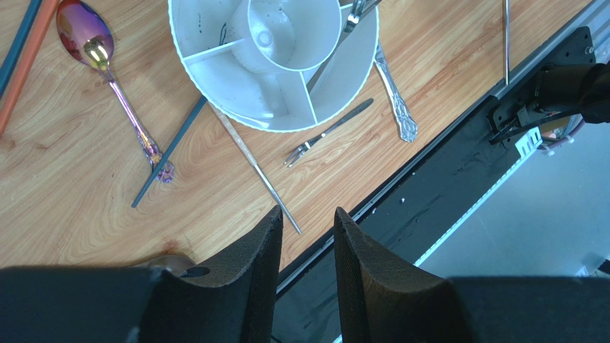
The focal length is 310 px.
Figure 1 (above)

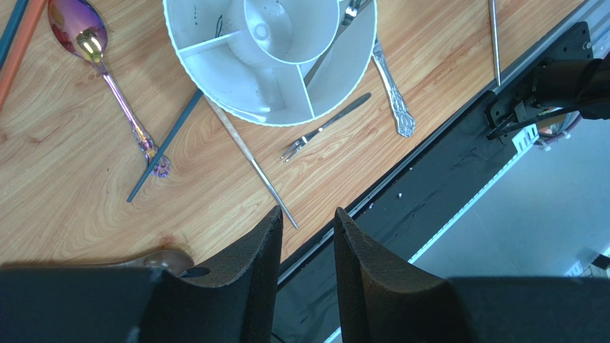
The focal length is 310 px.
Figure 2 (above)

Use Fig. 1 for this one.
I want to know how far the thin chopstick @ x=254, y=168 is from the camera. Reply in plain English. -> Maybe 32.9 centimetres.
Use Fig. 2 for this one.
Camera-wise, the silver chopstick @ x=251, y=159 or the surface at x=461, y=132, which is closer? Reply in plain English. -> The closer one is the silver chopstick @ x=251, y=159.
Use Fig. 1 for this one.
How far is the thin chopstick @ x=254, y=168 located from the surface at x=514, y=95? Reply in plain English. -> That's roughly 36.9 centimetres.
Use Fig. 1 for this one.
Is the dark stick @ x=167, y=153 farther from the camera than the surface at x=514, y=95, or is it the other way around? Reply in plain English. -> Looks like the surface at x=514, y=95.
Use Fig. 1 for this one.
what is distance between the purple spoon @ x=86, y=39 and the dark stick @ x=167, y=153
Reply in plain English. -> Approximately 10.9 centimetres.
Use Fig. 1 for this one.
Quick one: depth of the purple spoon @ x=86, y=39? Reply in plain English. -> 24.3 centimetres, roughly.
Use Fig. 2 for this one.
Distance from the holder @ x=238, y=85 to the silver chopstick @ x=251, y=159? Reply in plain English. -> It comes to 8.1 centimetres.
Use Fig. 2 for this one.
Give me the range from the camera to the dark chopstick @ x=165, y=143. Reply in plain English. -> Its depth is about 28.5 centimetres.
